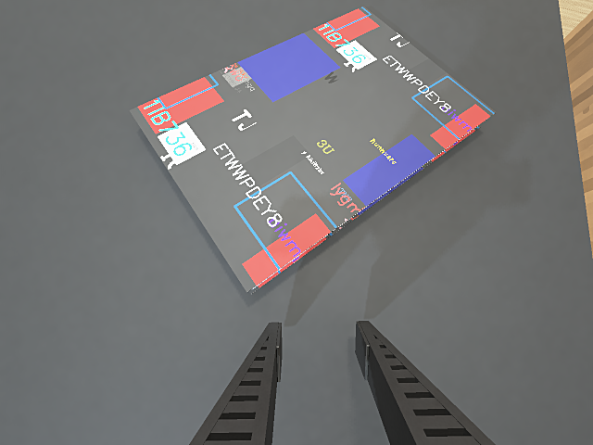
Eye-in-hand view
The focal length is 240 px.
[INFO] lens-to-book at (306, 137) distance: 14.6 cm.
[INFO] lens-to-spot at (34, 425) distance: 10.4 cm.
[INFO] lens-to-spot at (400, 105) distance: 15.9 cm.
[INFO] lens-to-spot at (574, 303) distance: 13.3 cm.
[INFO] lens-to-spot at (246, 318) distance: 12.2 cm.
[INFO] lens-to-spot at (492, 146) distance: 16.9 cm.
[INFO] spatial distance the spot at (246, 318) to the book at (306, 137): 10.9 cm.
